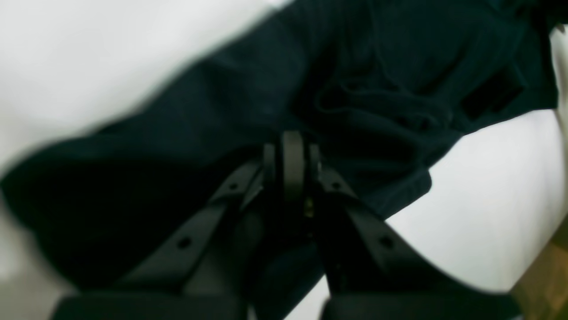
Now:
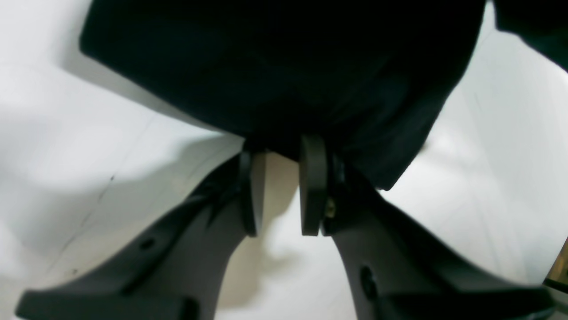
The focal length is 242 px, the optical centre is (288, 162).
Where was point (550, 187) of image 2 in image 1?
[462, 267]
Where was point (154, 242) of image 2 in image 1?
on the gripper
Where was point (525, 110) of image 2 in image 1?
[444, 204]
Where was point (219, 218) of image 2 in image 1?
on the gripper
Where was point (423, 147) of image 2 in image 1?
hidden
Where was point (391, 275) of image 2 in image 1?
on the gripper
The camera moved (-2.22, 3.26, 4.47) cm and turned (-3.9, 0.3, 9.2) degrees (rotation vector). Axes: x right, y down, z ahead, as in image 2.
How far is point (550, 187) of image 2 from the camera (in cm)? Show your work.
In image 1: (462, 267)
Lens distortion: too large to triangulate
Depth by eye ≈ 15.8 cm
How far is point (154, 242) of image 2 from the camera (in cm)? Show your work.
In image 1: it moves with the camera, so can't triangulate
Depth by eye ≈ 6.0 cm
